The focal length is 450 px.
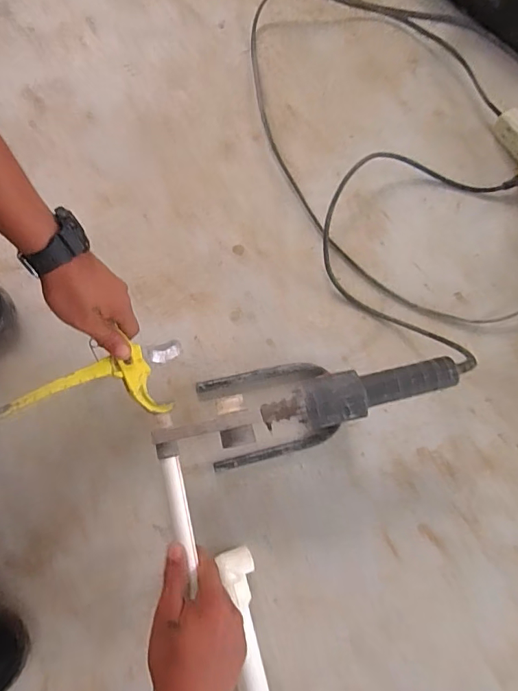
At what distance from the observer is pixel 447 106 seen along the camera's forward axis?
690 mm

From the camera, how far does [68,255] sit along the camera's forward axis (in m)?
0.41

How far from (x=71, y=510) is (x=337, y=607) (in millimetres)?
333

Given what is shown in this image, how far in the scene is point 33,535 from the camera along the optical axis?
523mm

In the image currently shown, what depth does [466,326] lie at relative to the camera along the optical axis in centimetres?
62.8

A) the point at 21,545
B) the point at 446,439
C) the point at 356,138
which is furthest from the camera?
the point at 356,138

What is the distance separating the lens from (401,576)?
1.860 feet

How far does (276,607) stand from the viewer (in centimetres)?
54.8

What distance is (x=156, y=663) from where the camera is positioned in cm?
39.5

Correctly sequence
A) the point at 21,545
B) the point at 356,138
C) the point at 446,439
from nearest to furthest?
the point at 21,545 → the point at 446,439 → the point at 356,138

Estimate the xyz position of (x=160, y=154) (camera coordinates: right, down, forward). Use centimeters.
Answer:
(-14.4, -27.5, 61.8)

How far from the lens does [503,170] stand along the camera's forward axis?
26.45 inches

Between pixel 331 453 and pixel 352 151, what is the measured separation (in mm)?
422

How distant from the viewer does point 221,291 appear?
59.9cm

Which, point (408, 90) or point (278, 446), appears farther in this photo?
point (408, 90)

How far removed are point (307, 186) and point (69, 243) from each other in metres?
0.36

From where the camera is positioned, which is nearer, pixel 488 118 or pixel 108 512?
pixel 108 512

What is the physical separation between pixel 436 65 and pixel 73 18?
56.0 cm

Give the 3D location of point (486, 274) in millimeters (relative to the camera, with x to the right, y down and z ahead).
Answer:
(300, -100, 647)

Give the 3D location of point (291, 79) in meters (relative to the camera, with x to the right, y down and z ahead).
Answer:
(0.043, -0.401, 0.665)

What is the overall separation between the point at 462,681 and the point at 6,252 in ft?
2.49

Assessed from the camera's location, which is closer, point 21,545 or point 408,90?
point 21,545

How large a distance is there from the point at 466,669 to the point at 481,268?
1.586 ft
